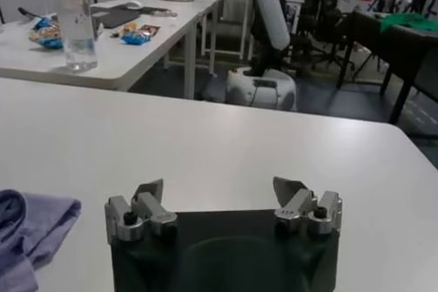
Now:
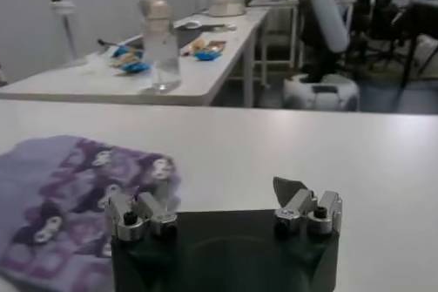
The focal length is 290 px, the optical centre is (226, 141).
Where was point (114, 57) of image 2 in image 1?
[35, 29]
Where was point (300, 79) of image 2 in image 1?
[244, 72]
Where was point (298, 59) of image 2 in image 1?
[247, 52]
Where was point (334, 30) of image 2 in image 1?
[277, 28]
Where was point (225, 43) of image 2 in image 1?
[158, 28]
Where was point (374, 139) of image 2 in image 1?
[254, 132]
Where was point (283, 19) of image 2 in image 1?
[238, 10]
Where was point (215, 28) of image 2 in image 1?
[155, 11]
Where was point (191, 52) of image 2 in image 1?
[120, 34]
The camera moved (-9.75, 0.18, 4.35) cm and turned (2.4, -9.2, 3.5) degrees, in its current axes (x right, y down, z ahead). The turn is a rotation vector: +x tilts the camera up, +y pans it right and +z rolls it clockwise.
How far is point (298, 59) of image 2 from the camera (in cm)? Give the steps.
Match in image 1: (247, 52)
Lens distortion: small
Corrected for the turn = (247, 52) rotated by (-2.4, 9.2, -3.5) degrees = (289, 61)
Parallax in x = 289 - 298 = -9 px, too small to triangulate
Depth ≈ 370.8 cm
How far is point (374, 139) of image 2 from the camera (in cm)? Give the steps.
Match in image 1: (254, 132)
Lens distortion: small
Corrected for the turn = (254, 132) rotated by (-2.4, 9.2, -3.5) degrees = (302, 141)
Parallax in x = 302 - 374 = -72 px
Pixels from centre = 302 - 226 = 76 px
Depth = (focal length × move right - pixels from centre × move ahead) / parallax = (290 × (-9.75) - 76 × 4.35) / (-72) = (-2827.5 - 330.6) / (-72) = -3158.1 / (-72) = 43.9 cm
